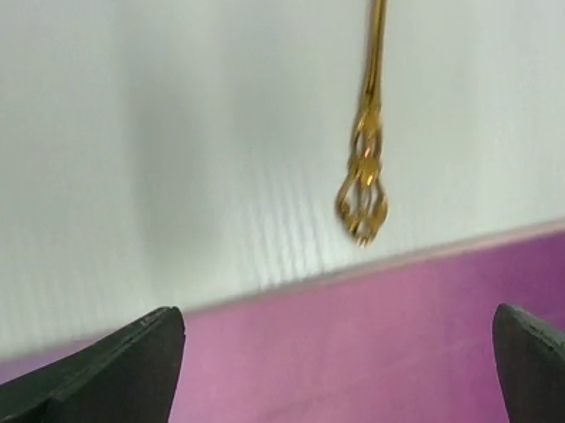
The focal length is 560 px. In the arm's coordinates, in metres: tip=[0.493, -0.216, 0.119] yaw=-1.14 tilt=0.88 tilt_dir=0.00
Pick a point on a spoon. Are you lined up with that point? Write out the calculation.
Spoon: at (370, 93)
Where the gripper would land if it went straight down: (238, 278)
Offset right in the picture: about 0.060 m
Offset up in the picture: about 0.079 m
Picture right, in the arm's axes = (cos(yaw), sin(yaw)) = (cos(-1.14), sin(-1.14)) = (0.418, -0.909)
Picture up, in the arm's axes = (-sin(yaw), cos(yaw)) = (0.909, 0.418)
Move = offset right * picture right + offset up * picture up = 0.060 * (0.418, -0.909) + 0.079 * (0.909, 0.418) = (0.097, -0.022) m
Target = tip + move = (0.493, -0.216) + (0.097, -0.022) = (0.590, -0.238) m
Distance to move = sqrt(0.097^2 + (-0.022)^2) = 0.099 m
Lined up (within 0.02 m)? 0.099 >= 0.02, so no
